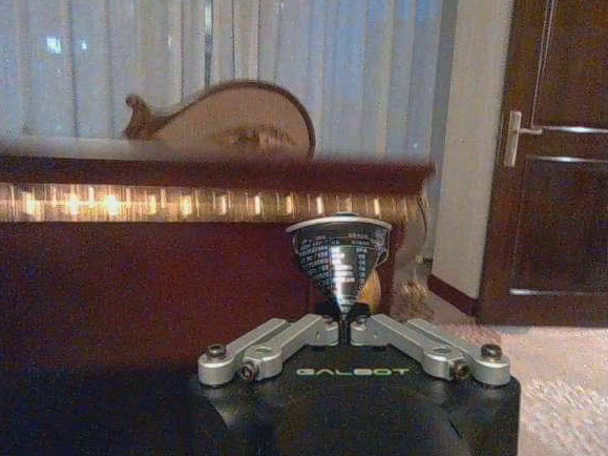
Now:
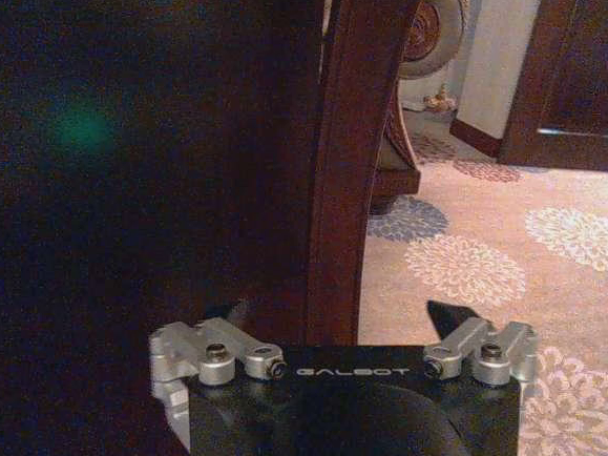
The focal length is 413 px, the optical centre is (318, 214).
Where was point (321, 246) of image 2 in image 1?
out of view
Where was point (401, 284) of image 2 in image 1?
out of view
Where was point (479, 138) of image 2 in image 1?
[456, 296]
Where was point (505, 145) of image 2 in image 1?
[481, 305]
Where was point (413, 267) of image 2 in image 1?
out of view
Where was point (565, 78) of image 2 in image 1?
[527, 242]
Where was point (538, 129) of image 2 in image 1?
[510, 290]
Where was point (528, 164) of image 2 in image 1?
[506, 325]
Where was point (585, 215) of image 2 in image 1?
[573, 389]
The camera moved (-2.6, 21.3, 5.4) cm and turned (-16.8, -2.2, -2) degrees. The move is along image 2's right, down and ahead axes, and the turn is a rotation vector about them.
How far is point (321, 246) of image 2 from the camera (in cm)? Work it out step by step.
In image 1: out of view, so can't triangulate
Depth by eye ≈ 47.0 cm
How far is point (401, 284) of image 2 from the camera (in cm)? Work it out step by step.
In image 1: out of view, so can't triangulate
Depth by eye ≈ 104.2 cm
